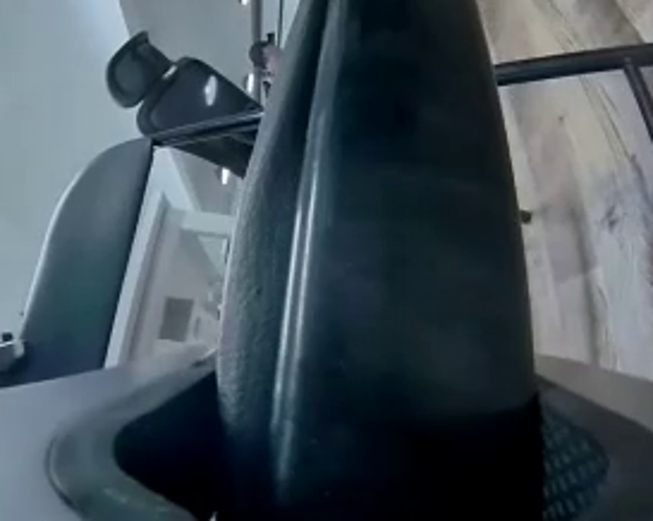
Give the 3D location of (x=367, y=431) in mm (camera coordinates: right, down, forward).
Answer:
(8, 34, 72)

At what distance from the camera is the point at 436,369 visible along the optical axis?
73 millimetres

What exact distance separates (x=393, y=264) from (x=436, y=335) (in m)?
0.017

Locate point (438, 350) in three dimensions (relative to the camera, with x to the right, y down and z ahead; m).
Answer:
(0.023, 0.019, 0.073)

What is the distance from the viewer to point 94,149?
446.3cm

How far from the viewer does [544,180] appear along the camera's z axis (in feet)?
1.799

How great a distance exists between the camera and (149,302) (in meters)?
0.923

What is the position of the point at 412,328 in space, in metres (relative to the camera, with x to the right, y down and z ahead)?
(0.017, 0.014, 0.074)

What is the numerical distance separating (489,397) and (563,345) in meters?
0.555

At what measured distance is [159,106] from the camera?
1.058m

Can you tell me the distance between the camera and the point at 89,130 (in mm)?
4084

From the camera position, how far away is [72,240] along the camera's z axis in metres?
0.451

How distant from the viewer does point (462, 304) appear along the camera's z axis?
0.246 ft

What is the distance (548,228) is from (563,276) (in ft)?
0.281

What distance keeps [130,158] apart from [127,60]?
839 millimetres

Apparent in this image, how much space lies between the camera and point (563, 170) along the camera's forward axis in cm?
49.9

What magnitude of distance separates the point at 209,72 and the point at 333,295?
1.444m

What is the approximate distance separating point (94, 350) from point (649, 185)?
73.8 centimetres
